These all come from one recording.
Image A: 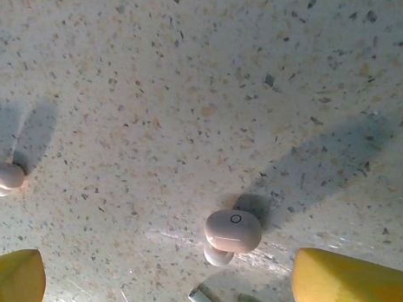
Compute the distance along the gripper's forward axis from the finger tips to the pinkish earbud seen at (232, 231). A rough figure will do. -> 3 centimetres
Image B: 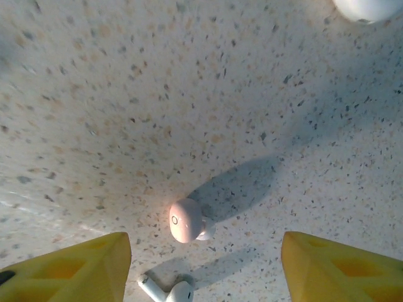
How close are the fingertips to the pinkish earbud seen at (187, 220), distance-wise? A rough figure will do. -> 2 centimetres
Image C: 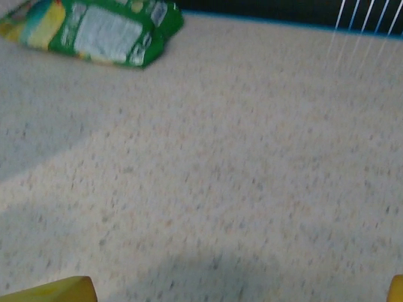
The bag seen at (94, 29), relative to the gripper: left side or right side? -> left
